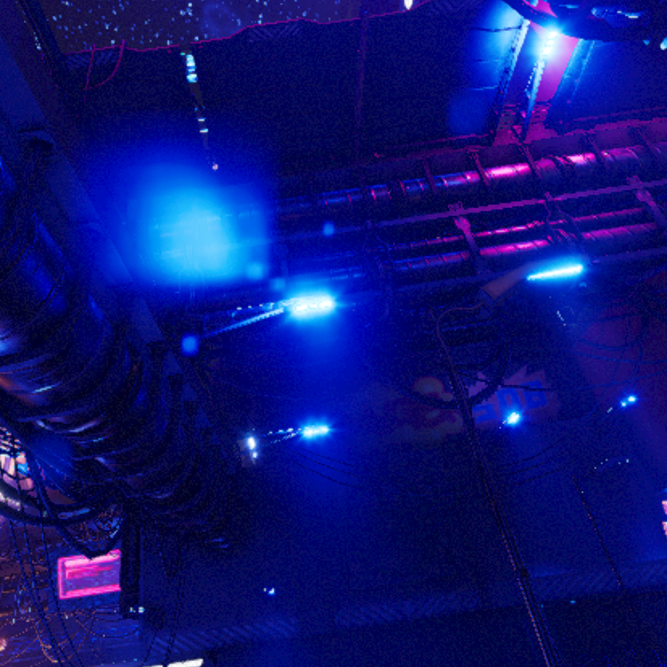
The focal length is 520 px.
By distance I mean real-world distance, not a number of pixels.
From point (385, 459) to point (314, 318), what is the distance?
1235 cm

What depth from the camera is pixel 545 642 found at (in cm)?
457

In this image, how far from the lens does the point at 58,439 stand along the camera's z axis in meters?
8.61

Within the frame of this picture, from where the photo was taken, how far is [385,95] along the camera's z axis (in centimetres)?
1382

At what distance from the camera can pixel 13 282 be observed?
4929mm

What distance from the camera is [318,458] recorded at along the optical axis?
2507 centimetres

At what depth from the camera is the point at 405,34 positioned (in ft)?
40.4

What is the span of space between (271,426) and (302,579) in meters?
7.02

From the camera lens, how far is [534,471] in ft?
75.2

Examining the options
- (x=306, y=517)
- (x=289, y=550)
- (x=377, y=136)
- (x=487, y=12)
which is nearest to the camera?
(x=487, y=12)

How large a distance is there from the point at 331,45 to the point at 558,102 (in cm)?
730

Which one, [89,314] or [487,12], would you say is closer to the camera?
[89,314]

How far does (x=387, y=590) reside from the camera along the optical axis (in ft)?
72.1

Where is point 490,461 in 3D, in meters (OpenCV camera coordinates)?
(6.27, 5.09, 23.02)

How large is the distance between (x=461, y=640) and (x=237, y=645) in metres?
8.70

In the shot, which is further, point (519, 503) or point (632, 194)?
point (519, 503)

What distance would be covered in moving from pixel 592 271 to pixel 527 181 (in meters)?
3.16

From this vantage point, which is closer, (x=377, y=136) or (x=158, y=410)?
(x=158, y=410)

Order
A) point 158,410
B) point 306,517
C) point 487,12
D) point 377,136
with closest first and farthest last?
point 158,410, point 487,12, point 377,136, point 306,517

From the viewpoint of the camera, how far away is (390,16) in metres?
11.8

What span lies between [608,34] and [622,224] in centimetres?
658

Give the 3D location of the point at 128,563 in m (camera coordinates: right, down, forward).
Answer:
(-8.39, 9.12, 20.98)

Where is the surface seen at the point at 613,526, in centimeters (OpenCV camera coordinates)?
(1039, 710, 2209)
